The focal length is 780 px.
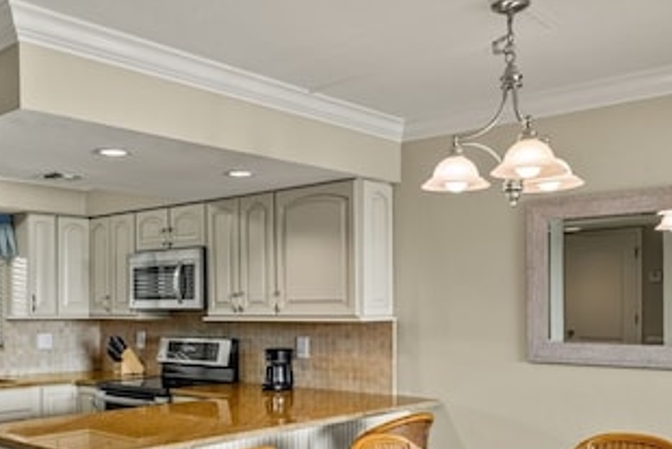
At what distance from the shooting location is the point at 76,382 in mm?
5278

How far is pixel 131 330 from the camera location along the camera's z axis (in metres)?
5.99

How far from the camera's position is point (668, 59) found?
346 cm

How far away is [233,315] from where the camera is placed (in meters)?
4.74

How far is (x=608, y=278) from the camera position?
3.72 metres

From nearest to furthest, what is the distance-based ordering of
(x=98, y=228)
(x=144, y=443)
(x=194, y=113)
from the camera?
(x=144, y=443)
(x=194, y=113)
(x=98, y=228)

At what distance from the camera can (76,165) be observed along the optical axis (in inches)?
145

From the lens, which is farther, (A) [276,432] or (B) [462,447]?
(B) [462,447]

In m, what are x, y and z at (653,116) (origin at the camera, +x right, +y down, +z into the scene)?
(1.40, -0.47, 3.70)

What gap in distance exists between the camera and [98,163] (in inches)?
143

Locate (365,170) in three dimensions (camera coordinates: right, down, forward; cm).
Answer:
(15, -28, 421)

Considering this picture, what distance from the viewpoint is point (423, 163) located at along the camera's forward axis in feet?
14.4

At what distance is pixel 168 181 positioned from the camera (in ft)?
13.8

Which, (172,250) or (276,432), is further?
(172,250)

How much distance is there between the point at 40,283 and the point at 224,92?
9.83 feet

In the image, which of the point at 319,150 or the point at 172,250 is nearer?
the point at 319,150

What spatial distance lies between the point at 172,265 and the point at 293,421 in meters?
2.03

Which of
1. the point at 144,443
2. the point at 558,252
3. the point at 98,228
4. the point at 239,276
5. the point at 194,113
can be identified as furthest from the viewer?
the point at 98,228

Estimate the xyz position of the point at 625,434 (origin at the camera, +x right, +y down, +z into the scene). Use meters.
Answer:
(1.12, 0.83, 3.07)

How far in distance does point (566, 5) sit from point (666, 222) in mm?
1276

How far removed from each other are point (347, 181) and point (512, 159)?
1955 mm

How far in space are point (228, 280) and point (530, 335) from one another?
1.87 metres

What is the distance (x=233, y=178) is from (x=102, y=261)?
6.95 feet
